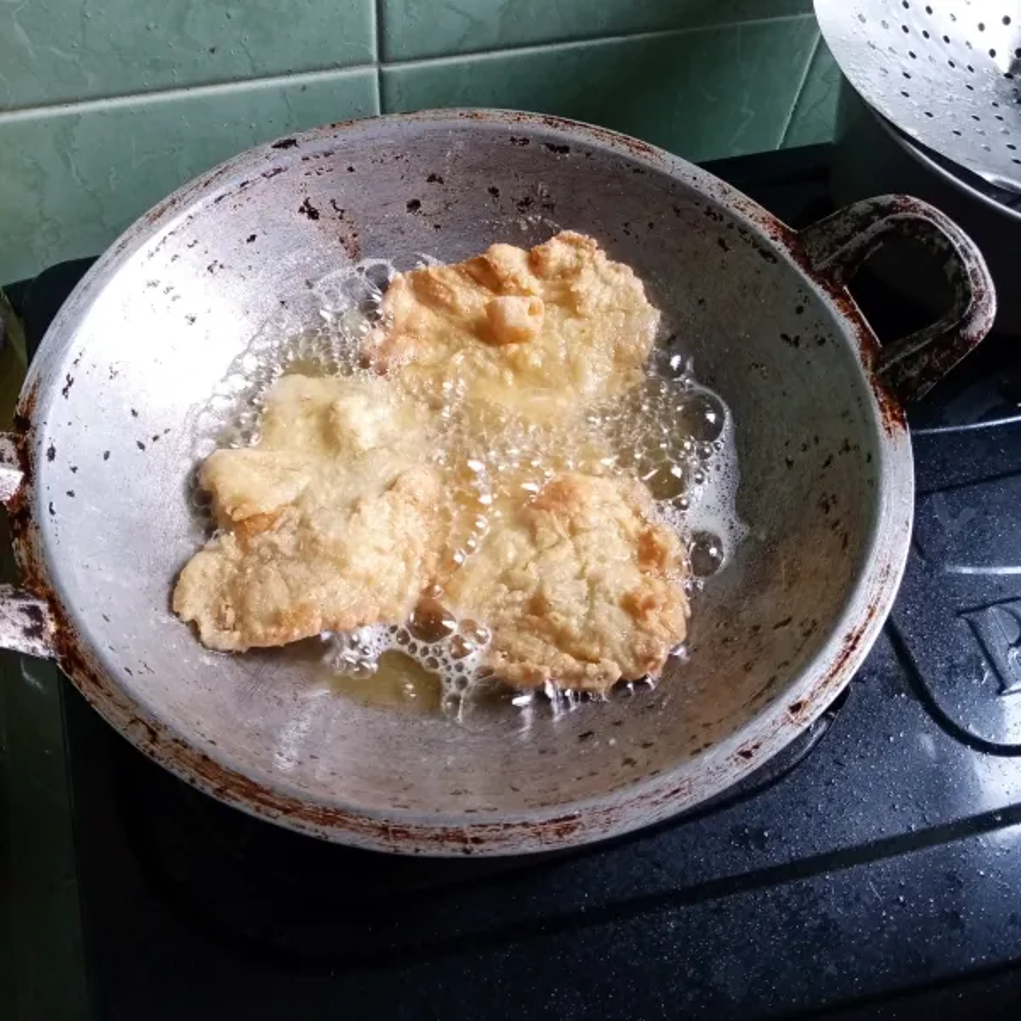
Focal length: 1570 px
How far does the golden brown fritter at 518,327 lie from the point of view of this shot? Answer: Around 65.4 cm
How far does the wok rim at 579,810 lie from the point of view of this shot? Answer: Around 52.2 cm
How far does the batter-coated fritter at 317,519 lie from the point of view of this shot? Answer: Around 61.1 cm
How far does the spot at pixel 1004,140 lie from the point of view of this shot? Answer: Around 65.5 cm
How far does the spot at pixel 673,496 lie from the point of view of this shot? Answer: Around 65.1 cm
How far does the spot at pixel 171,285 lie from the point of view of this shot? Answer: Around 62.8 cm
